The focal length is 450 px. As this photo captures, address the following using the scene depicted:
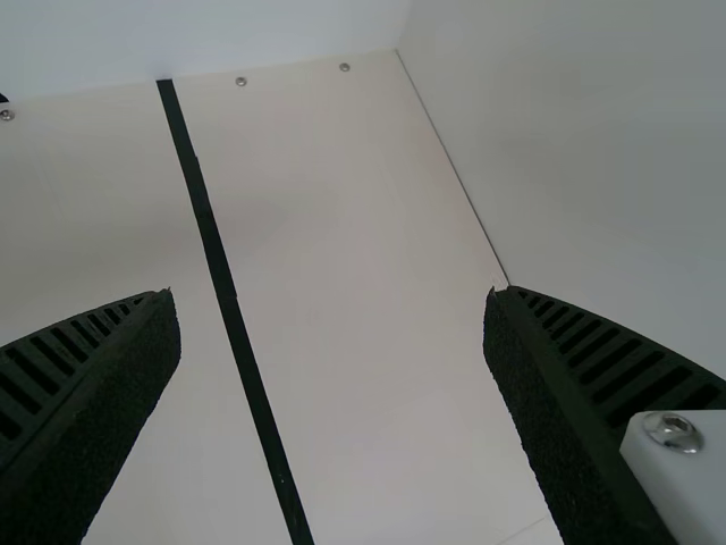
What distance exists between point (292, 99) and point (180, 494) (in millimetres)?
455

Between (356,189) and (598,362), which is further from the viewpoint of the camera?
(356,189)

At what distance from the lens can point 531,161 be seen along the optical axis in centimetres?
45.1

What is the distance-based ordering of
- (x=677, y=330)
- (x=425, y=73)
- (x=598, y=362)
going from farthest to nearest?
1. (x=425, y=73)
2. (x=677, y=330)
3. (x=598, y=362)

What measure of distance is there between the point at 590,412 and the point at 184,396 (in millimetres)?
412

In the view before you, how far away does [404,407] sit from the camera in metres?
0.453

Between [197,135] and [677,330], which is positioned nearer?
[677,330]

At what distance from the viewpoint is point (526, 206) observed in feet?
1.553

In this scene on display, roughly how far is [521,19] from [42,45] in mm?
476

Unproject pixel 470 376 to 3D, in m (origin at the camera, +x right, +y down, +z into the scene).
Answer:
(0.114, 0.112, 0.478)

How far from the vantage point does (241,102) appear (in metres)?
0.547

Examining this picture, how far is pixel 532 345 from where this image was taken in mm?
88

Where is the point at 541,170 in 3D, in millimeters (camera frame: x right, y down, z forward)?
(177, -101, 443)

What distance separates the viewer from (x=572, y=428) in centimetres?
6.9

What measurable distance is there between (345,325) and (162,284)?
19.0 cm

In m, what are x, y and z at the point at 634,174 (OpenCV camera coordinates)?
(0.216, -0.078, 0.352)

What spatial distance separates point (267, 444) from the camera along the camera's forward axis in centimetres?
41.6

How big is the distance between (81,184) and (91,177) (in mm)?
12

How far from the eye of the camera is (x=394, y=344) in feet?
1.557

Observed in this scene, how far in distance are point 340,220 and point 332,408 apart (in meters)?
0.207

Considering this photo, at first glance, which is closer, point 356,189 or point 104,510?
point 104,510

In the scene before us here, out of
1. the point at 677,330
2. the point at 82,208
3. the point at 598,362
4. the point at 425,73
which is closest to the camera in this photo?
the point at 598,362

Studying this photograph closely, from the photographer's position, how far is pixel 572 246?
16.95 inches
